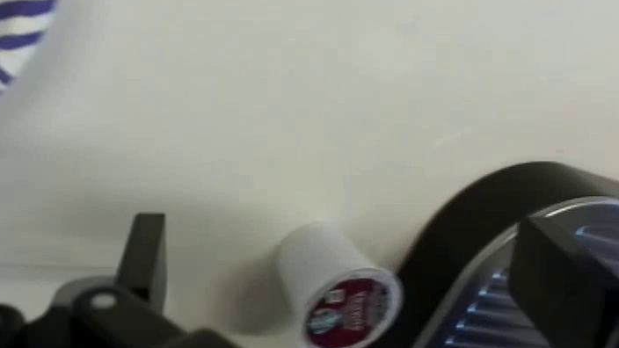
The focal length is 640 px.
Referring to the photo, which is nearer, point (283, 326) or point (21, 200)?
point (21, 200)

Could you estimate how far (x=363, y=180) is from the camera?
316 mm

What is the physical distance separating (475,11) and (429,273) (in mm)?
129

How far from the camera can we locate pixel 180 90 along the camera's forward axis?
0.255 m

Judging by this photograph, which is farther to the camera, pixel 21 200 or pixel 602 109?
pixel 602 109

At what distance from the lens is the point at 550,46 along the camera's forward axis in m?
0.315

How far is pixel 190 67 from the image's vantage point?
25.1 cm

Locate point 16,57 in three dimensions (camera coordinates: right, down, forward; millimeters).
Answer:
(-90, -36, 189)

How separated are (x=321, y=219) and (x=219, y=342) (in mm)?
224

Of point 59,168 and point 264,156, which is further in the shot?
point 264,156

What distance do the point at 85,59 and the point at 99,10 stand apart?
0.063ft

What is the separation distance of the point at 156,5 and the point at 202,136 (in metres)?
0.060

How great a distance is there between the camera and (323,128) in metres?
0.291

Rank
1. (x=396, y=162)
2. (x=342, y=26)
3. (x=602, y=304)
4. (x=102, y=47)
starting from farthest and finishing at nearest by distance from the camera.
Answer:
(x=396, y=162) > (x=342, y=26) > (x=102, y=47) > (x=602, y=304)

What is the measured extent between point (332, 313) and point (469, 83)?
0.400 ft

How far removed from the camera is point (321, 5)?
0.260 meters

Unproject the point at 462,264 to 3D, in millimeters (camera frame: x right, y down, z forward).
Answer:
(72, 43, 323)

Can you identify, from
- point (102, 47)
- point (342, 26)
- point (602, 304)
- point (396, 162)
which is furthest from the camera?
point (396, 162)

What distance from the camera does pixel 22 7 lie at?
181 mm

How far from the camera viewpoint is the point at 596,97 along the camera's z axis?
0.343 meters

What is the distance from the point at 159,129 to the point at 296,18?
0.071 metres

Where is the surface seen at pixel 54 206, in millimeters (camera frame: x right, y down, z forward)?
(-106, 14, 258)

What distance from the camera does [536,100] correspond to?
12.99 inches
